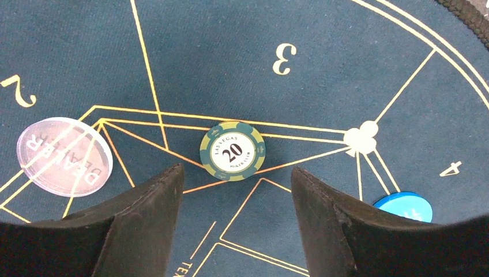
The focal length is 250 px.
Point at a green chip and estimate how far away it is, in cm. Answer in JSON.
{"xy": [233, 143], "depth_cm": 14.9}
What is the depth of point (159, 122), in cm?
14.4
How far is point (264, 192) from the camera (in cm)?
17.0
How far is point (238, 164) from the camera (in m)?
0.154
